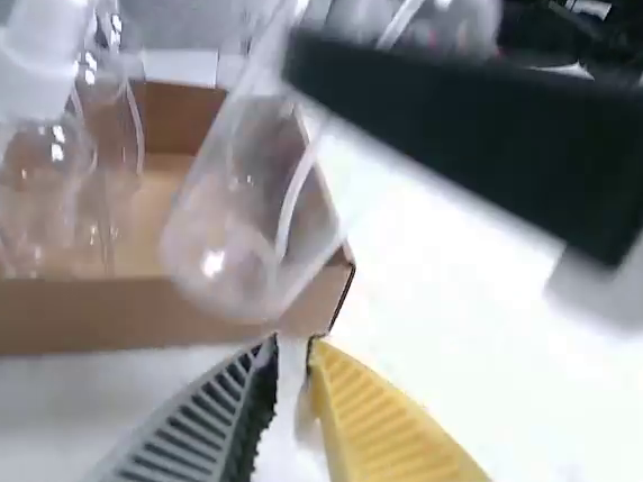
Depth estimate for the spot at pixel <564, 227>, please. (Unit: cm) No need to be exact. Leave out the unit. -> 7
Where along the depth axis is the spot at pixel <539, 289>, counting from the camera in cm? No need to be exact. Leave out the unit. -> 31
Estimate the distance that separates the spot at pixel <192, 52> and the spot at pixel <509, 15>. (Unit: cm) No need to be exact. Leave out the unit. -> 163
